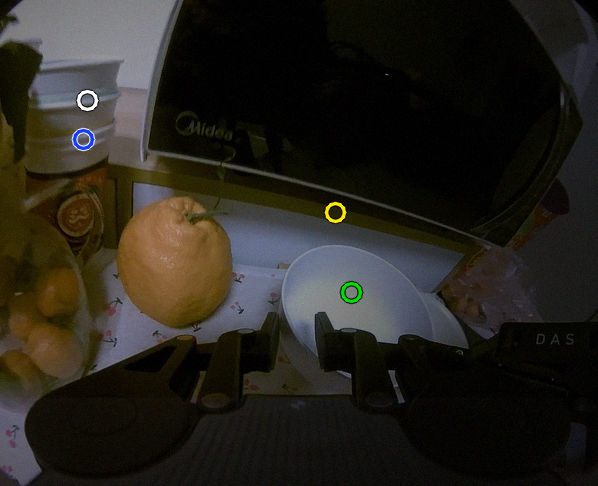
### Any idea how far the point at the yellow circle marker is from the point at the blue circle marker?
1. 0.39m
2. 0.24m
2.

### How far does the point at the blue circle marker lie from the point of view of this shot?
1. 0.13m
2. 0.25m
1.

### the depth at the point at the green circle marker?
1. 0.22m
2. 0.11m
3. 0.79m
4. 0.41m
1.

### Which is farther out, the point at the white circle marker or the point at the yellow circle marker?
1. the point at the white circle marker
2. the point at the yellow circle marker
2.

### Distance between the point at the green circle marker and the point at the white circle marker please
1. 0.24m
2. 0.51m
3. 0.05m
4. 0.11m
1.

